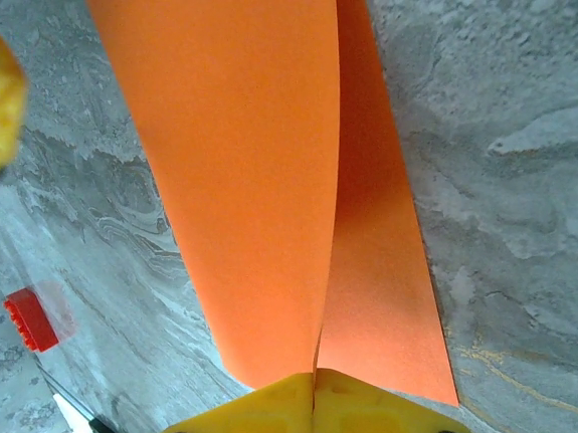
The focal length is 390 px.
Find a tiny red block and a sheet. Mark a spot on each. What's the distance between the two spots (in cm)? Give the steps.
Tiny red block: pixel (29, 318), depth: about 40.5 cm
Sheet: pixel (267, 182), depth: about 11.6 cm
Gap across the image: about 29.7 cm
Depth gap = 40.5 - 11.6 = 28.9 cm
Distance = sqrt(gap across the image^2 + depth gap^2) = sqrt(29.7^2 + 28.9^2) = 41.4 cm
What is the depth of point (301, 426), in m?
0.065
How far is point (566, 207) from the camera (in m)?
0.071
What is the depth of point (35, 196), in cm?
26.6
